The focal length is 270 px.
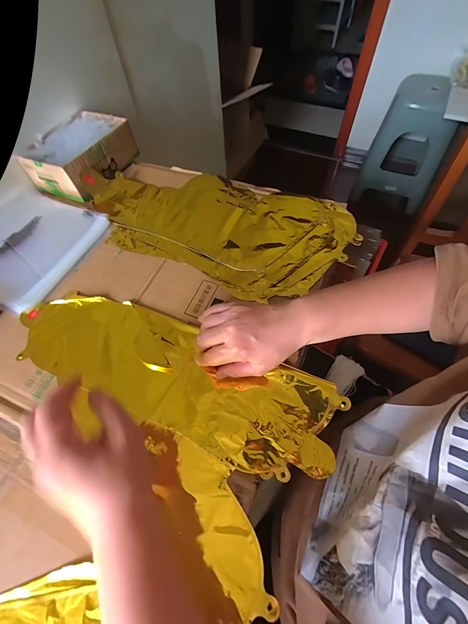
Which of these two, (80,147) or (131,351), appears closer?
(131,351)

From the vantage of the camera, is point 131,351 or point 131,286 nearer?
point 131,351

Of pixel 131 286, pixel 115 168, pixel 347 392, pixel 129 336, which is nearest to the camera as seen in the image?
pixel 129 336

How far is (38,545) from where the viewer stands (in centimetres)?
26.7

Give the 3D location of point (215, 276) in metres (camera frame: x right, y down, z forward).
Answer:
(-0.028, -0.056, 0.424)

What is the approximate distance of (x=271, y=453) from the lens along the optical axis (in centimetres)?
30.0

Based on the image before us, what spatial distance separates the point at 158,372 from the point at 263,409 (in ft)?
0.454

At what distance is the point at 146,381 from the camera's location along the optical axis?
13.57 inches

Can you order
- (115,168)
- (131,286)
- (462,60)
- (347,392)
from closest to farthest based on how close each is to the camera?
1. (131,286)
2. (347,392)
3. (115,168)
4. (462,60)

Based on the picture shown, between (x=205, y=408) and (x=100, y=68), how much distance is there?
2.438 feet

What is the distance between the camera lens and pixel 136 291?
0.419 metres

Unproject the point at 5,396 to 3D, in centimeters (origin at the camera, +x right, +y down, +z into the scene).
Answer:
(-28.9, 10.6, 34.7)

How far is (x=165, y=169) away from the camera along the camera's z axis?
582mm

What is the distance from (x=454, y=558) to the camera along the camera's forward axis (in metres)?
0.157

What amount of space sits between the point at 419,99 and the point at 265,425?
1914mm

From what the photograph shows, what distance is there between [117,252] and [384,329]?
0.417 meters

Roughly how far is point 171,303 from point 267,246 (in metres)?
0.182

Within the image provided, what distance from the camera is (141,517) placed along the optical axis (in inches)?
8.20

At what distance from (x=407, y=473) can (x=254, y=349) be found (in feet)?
0.538

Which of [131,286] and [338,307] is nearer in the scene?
[338,307]

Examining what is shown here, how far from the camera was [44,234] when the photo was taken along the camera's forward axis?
1.633 ft

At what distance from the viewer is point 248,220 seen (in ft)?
1.580

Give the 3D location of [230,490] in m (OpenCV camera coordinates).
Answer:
(-0.004, 0.187, 0.288)
